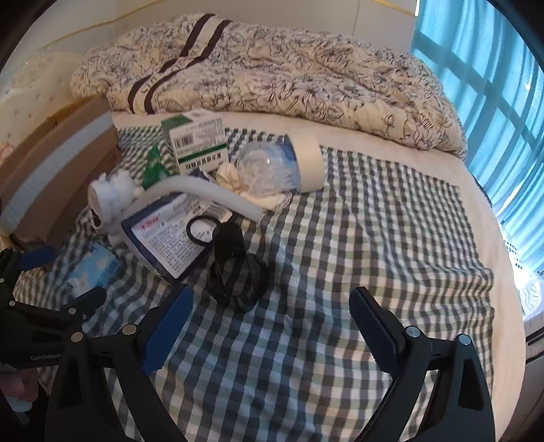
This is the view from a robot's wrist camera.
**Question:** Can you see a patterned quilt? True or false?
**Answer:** true

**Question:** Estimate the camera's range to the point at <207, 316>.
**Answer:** 7.0 in

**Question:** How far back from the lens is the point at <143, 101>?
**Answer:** 18.2 in

